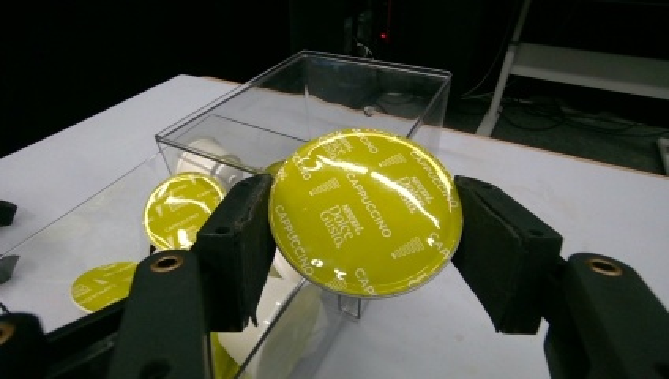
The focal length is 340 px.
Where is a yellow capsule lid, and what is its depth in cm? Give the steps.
Position in the image: (363, 213)
Endpoints: (269, 213), (461, 213)
Apparent span = 461 - 269 = 192 px
Actual span: about 4.7 cm
Distance from the camera = focal length * actual span / apparent span = 340 * 4.7 / 192 = 8.3 cm
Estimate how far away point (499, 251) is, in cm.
7.2
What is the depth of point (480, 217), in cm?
7.8
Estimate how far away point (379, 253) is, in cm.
7.6
